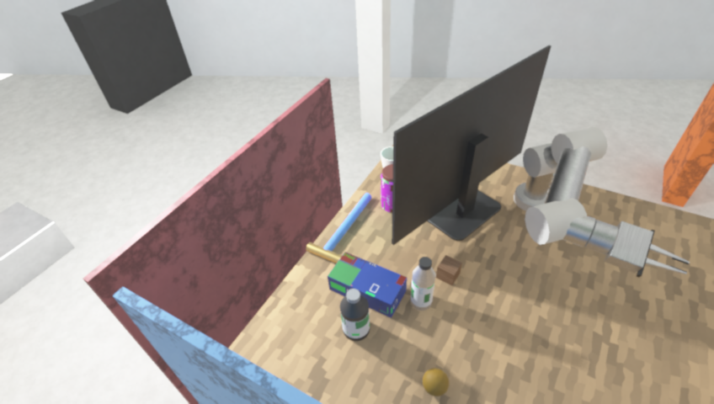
From the viewpoint of this photo, the hammer at [338, 234] is 1222 mm away.
The monitor at [457, 151] is at a depth of 1087 mm.
Going straight from the hammer at [338, 234] to the spot at [337, 305] covers 224 mm.
distance from the bottle at [354, 316] to the spot at [344, 194] is roughly 1689 mm
Seen from the camera, the bottle at [354, 316] lies at a depth of 931 mm.
